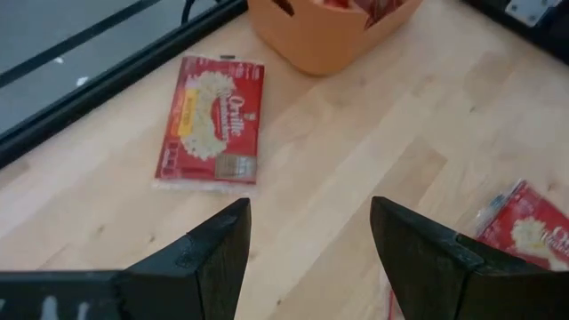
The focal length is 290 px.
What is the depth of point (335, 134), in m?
0.350
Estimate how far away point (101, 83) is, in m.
0.330
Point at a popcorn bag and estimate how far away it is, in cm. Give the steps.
Pixel: (212, 120)
Endpoints: (168, 117), (259, 126)
Apparent size = √((259 - 168)² + (126 - 117)²) = 91 px
True size ≈ 10.2 cm
Distance from the camera = focal length × true size / apparent size = 290 × 10.2 / 91 = 32.5 cm
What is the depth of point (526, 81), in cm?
41.6
